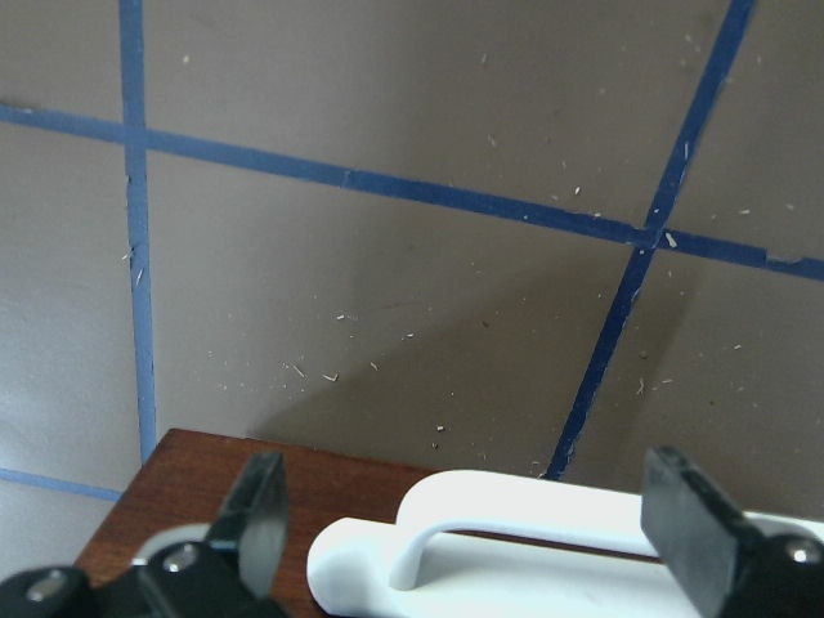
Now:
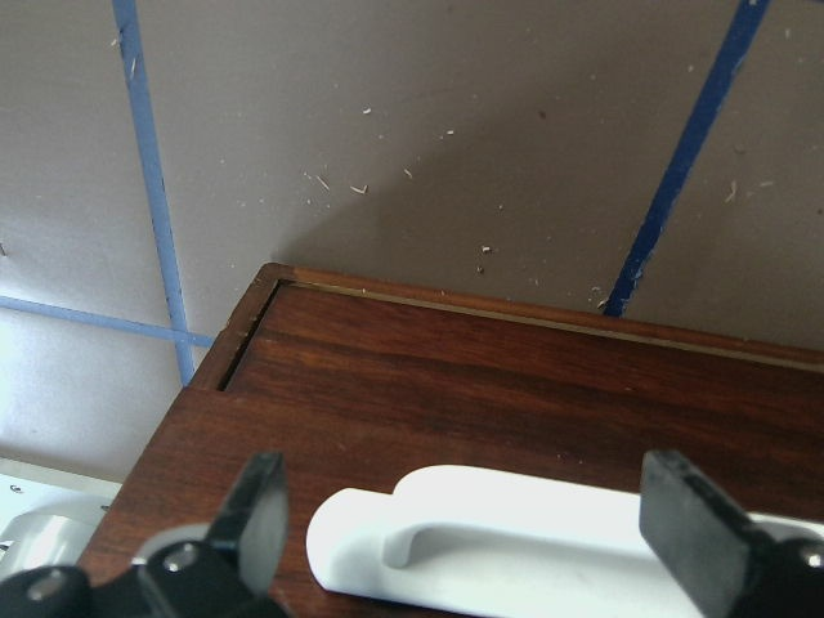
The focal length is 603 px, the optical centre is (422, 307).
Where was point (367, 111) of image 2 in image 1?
[340, 317]
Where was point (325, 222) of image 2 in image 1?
[298, 403]
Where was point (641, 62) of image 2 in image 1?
[561, 290]
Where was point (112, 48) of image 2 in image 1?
[122, 261]
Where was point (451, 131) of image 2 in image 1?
[410, 335]
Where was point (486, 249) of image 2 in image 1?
[440, 428]
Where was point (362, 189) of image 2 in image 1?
[333, 377]
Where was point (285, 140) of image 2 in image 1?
[267, 337]
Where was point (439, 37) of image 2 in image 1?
[402, 266]
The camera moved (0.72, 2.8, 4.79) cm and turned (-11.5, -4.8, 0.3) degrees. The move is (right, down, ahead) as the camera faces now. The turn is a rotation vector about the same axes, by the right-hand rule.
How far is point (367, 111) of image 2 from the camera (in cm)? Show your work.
Same point in image 1: (340, 317)
Lens distortion: small
Without the rotation = (340, 317) rotated by (11.5, 4.8, -0.3) degrees = (390, 195)
Parallax in y = 195 - 111 = 84 px
Pixels from centre = 195 - 307 = -112 px
Depth = (focal length × move down - pixels from centre × move ahead) / parallax = (603 × 2.8 - (-112) × 4.79) / 84 = (1688.4 - (-536.48)) / 84 = 2224.88 / 84 = 26.5 cm
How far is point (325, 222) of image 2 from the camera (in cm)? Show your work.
Same point in image 1: (298, 403)
Lens distortion: small
Without the rotation = (298, 403) rotated by (11.5, 4.8, -0.3) degrees = (351, 281)
Parallax in y = 281 - 222 = 59 px
Pixels from centre = 281 - 307 = -26 px
Depth = (focal length × move down - pixels from centre × move ahead) / parallax = (603 × 2.8 - (-26) × 4.79) / 59 = (1688.4 - (-124.54)) / 59 = 1812.94 / 59 = 30.7 cm
